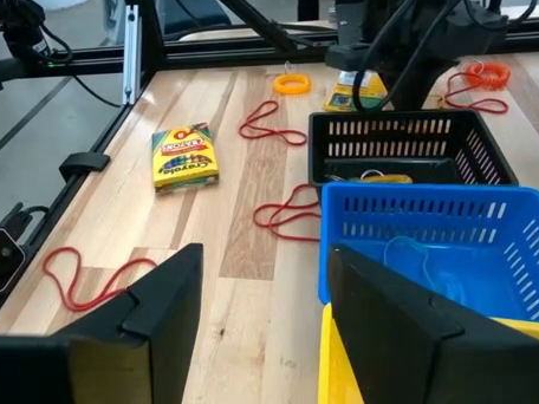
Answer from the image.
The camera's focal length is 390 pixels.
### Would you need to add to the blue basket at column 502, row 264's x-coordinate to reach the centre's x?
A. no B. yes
A. no

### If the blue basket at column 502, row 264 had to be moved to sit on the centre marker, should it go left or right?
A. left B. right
A. left

